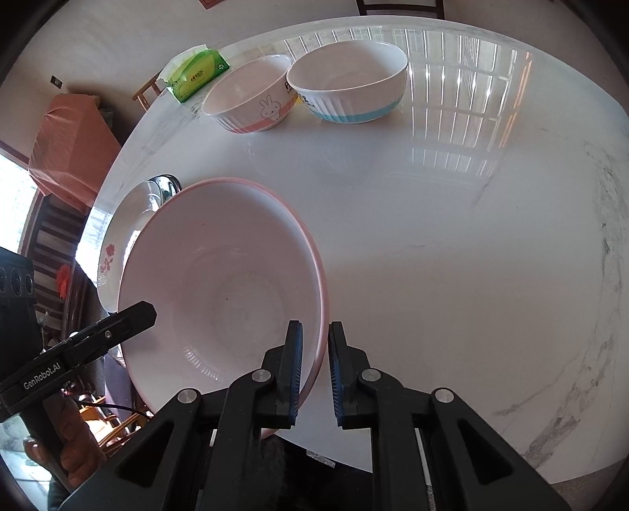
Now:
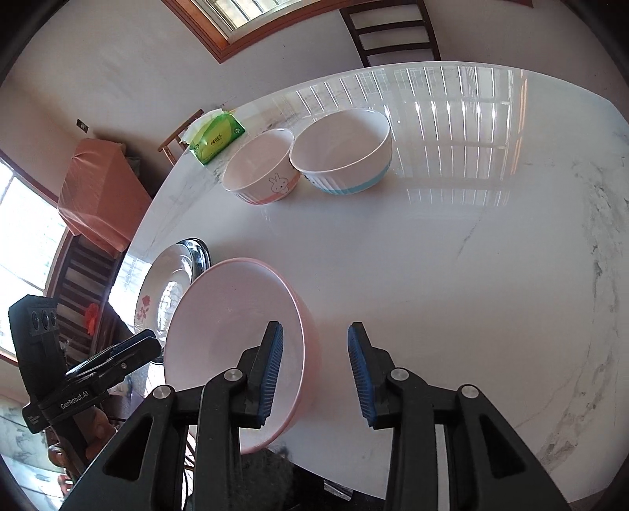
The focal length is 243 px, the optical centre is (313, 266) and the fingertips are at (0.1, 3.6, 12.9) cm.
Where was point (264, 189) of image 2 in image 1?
[252, 113]
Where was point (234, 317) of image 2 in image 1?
[206, 258]
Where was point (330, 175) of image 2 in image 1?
[335, 96]
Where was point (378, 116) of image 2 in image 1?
[391, 48]
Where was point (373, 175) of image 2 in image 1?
[382, 105]
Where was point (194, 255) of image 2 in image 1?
[164, 193]
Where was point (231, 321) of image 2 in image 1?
[205, 263]
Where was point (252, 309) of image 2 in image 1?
[232, 247]
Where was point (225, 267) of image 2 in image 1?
[199, 190]
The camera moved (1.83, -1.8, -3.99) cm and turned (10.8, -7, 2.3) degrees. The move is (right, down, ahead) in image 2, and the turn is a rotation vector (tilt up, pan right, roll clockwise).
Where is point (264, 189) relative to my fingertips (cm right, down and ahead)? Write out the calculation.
In image 1: (252, 113)
Lens distortion: too large to triangulate
Depth ≈ 26.9 cm
Right of the camera ≈ -5.7 cm
Down from the camera ≈ -9.0 cm
Offset = (right, down, depth) - fingertips = (-5.7, -9.0, 26.9) - (0.1, 3.6, 12.9) = (-5.8, -12.6, 14.0) cm
Between the fingers? no
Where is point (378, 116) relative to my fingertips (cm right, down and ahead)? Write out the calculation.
In image 1: (391, 48)
Lens distortion: too large to triangulate
Depth ≈ 21.9 cm
Right of the camera ≈ 7.0 cm
Down from the camera ≈ -16.3 cm
Offset = (right, down, depth) - fingertips = (7.0, -16.3, 21.9) - (0.1, 3.6, 12.9) = (6.9, -19.9, 9.0) cm
Between the fingers? no
